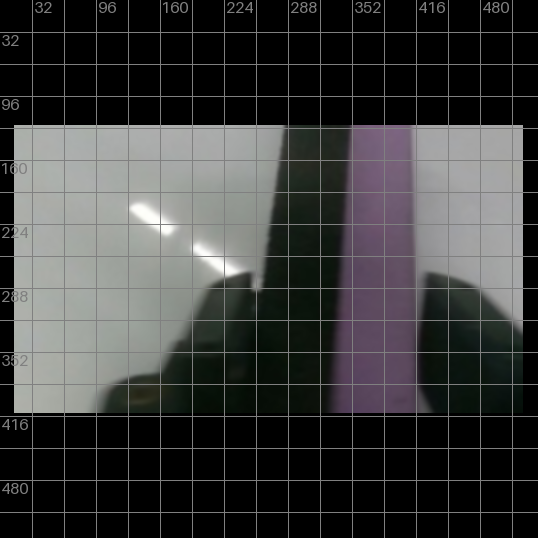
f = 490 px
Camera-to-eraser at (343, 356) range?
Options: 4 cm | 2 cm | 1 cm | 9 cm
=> 9 cm
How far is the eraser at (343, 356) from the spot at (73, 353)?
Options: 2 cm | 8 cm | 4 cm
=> 8 cm
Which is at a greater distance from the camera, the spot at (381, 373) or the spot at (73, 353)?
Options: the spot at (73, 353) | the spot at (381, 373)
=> the spot at (73, 353)
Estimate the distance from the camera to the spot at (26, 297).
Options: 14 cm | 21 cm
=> 14 cm
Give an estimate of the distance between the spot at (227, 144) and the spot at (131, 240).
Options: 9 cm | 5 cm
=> 5 cm
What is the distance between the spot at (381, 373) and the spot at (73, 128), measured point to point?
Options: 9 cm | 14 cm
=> 14 cm
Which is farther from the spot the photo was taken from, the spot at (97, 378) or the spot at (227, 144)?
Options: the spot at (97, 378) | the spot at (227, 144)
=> the spot at (227, 144)
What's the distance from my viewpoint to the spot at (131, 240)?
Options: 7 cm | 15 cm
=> 15 cm
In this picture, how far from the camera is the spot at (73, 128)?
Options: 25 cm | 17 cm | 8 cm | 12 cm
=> 17 cm
